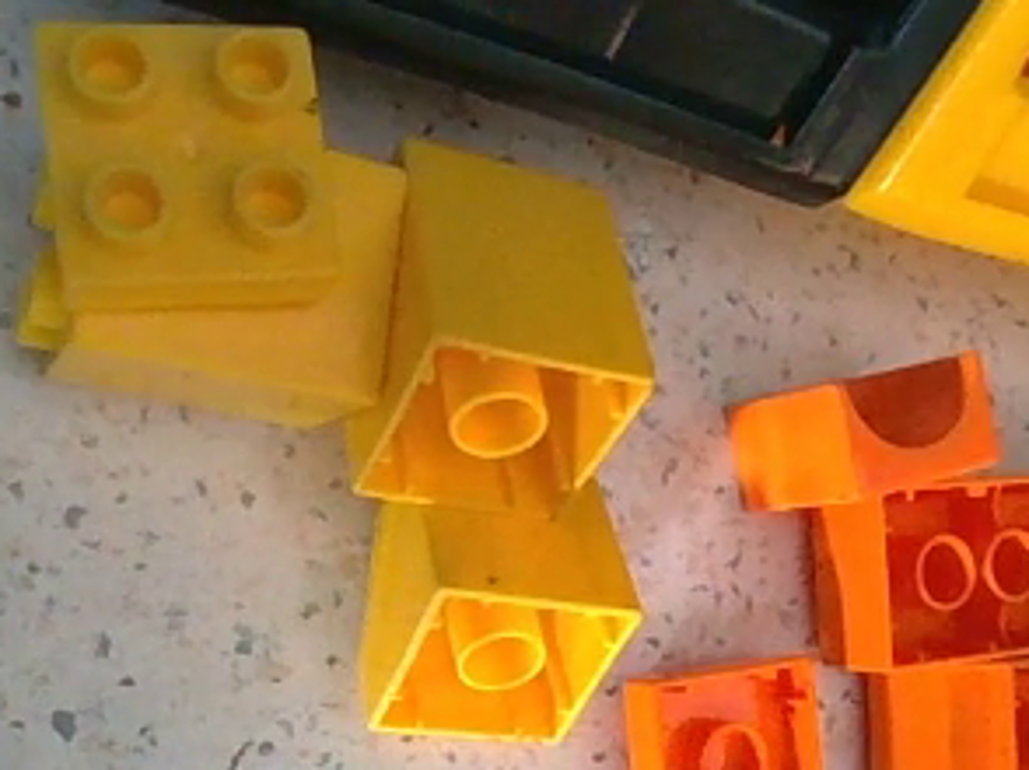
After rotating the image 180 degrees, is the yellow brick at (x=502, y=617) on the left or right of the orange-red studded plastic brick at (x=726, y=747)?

right

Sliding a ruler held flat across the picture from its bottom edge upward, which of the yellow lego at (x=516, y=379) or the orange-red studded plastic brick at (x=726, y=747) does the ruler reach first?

the orange-red studded plastic brick

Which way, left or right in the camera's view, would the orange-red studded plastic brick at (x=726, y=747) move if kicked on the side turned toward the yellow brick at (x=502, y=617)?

right

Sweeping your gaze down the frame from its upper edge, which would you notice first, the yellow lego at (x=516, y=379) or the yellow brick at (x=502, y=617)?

the yellow lego

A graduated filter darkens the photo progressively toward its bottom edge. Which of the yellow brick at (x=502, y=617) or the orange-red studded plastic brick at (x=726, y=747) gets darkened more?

the orange-red studded plastic brick

